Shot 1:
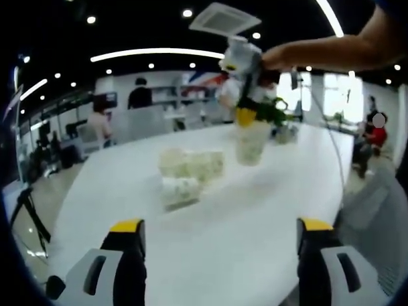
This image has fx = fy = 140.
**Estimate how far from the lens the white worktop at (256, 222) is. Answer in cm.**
25.0

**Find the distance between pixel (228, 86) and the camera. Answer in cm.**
154.3

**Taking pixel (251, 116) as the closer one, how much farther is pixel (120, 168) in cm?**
27.8

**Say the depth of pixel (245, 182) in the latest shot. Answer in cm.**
40.2

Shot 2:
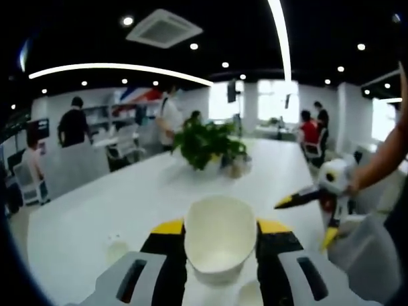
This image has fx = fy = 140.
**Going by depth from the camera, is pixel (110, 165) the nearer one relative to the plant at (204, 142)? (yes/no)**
No.

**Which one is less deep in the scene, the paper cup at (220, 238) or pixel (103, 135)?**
paper cup at (220, 238)

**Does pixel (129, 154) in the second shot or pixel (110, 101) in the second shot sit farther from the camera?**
pixel (110, 101) in the second shot

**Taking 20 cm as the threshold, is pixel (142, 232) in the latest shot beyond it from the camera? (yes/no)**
Yes.

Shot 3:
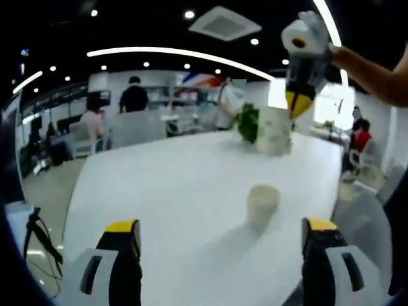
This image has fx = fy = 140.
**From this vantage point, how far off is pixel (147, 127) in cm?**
111.4

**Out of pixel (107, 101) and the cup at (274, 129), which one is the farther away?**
pixel (107, 101)

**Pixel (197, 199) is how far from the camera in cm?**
43.5

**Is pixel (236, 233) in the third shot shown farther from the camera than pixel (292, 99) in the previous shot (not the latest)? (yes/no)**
No.

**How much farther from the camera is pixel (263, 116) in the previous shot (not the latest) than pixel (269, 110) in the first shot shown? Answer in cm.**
418.1

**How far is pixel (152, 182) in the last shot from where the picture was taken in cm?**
52.2

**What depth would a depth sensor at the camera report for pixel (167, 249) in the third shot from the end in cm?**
20.5

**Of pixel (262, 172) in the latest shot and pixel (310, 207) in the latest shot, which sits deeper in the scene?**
pixel (262, 172) in the latest shot

